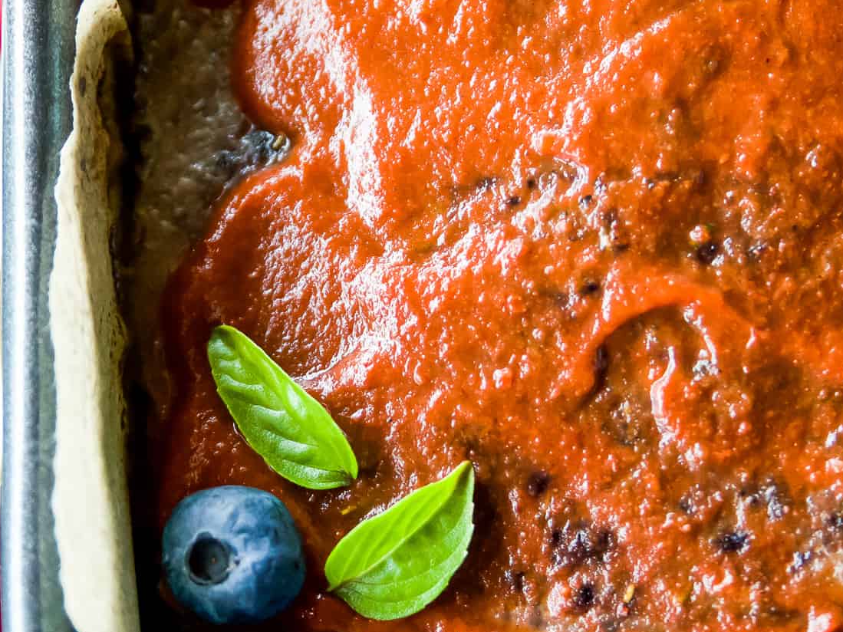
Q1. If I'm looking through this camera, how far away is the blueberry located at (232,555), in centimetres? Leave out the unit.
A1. 24.8

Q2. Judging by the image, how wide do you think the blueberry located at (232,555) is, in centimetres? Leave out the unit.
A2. 1.6

